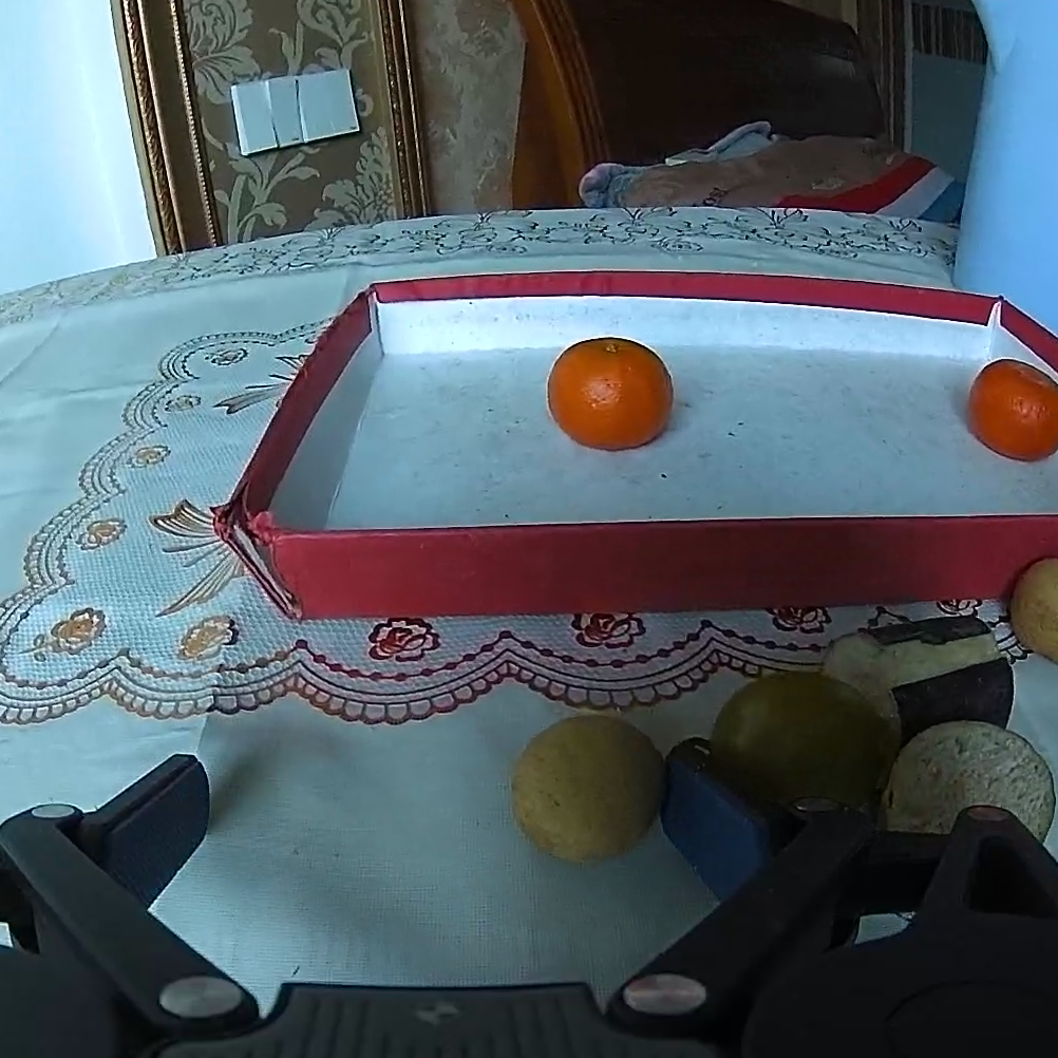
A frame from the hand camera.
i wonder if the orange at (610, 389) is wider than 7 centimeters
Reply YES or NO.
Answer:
NO
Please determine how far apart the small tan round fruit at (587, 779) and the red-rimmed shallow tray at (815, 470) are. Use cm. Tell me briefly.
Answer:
About 17 centimeters apart.
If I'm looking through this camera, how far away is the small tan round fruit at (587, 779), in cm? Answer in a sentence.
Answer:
It's 14 centimeters away.
